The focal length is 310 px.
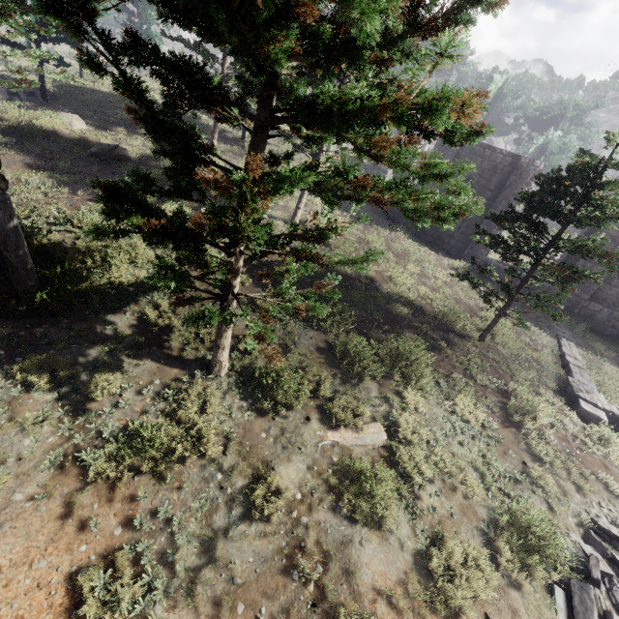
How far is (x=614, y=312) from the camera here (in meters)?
18.1

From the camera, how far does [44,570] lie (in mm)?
4172

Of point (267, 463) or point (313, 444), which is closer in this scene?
point (267, 463)

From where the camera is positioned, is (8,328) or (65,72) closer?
(8,328)

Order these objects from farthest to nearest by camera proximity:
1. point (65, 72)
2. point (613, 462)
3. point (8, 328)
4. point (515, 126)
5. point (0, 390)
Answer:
1. point (515, 126)
2. point (65, 72)
3. point (613, 462)
4. point (8, 328)
5. point (0, 390)

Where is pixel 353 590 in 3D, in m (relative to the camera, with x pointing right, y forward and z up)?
(0.70, 4.91, -4.46)

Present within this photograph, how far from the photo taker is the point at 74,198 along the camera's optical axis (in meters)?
11.9

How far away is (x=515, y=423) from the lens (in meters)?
9.68

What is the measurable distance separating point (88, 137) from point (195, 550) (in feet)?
66.8

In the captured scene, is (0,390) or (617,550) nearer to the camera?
(0,390)

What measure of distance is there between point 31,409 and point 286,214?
44.8ft

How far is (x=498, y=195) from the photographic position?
18.3 metres

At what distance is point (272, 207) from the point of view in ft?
54.6

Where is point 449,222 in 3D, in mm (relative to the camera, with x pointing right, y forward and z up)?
(2131, 4719, 1320)

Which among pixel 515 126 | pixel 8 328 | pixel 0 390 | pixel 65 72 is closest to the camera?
pixel 0 390

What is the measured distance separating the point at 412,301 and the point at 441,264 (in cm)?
642

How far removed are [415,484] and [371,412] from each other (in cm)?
188

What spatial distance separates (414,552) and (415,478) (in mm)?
1483

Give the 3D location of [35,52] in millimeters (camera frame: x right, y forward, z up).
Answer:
(-11988, 13531, 11227)

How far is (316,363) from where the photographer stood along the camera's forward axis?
28.8 feet

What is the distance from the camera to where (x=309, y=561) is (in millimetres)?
4988

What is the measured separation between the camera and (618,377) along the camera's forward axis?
13.9m

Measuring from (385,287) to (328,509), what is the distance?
31.8ft
